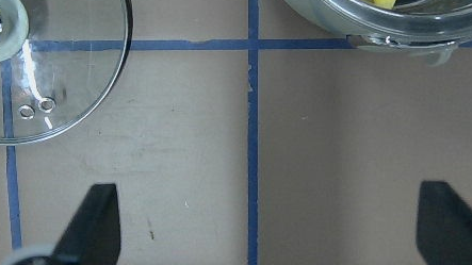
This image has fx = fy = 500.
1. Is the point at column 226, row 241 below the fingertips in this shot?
yes
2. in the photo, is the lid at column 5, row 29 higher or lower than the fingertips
higher
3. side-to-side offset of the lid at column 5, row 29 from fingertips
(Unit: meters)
left: 0.213 meters
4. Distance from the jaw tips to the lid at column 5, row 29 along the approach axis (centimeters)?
about 27.8 centimeters
